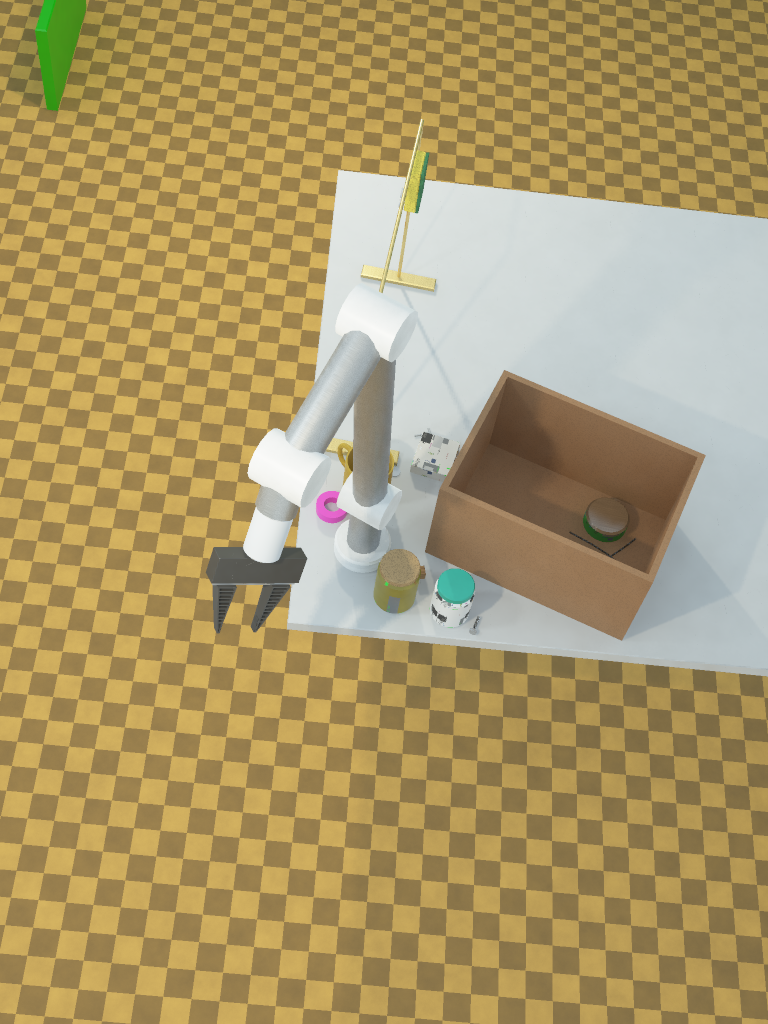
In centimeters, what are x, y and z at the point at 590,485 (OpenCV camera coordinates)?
(40.5, -5.2, 267.1)

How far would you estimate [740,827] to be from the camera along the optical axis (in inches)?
125.83

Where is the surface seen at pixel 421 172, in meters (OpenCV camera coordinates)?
(0.069, -0.621, 2.491)

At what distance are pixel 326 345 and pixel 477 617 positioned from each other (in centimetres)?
68.6

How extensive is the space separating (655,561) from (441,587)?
37.4cm

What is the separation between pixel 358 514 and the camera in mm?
2385

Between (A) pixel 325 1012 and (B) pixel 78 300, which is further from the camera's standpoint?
(B) pixel 78 300

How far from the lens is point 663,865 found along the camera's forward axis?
123.21 inches

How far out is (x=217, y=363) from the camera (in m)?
3.776

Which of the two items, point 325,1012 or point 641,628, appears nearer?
point 641,628

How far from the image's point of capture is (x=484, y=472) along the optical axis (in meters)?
2.671

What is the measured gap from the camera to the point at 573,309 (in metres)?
2.921

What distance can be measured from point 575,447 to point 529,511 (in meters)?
0.152

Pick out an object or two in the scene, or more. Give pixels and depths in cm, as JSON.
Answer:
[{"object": "can", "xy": [606, 519], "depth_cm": 259.7}, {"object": "jar", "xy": [397, 581], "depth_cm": 239.5}]

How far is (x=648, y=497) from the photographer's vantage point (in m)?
2.620

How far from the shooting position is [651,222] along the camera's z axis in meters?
3.081

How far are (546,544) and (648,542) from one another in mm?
338
